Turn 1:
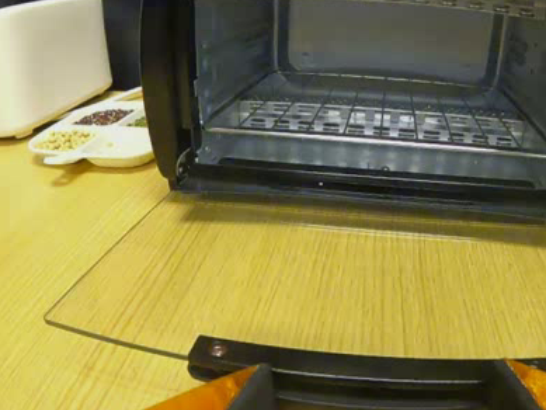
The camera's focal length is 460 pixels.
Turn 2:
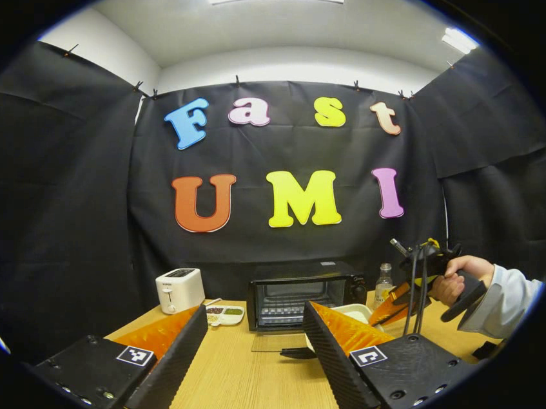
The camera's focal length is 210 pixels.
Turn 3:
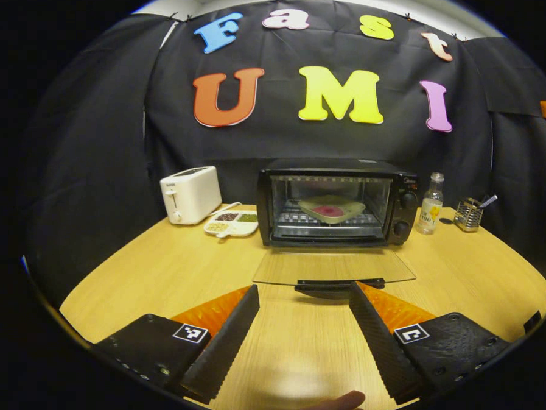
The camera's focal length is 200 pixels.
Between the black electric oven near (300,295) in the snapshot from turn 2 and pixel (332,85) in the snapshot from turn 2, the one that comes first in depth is the black electric oven near (300,295) in the snapshot from turn 2.
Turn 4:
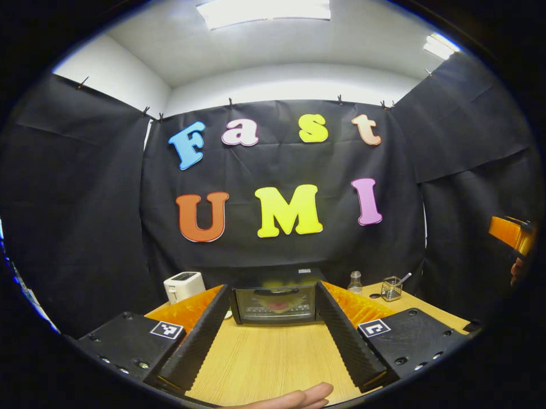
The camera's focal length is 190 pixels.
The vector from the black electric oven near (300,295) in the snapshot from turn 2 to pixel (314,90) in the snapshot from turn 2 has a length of 124.9 cm.
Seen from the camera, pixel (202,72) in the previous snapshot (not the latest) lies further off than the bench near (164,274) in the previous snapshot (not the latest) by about 28.4 cm.
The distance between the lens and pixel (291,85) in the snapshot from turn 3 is 61.2 cm.
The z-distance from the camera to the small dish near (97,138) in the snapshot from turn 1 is 40.0 cm.
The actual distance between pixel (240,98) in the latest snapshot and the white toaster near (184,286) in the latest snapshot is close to 135.5 cm.
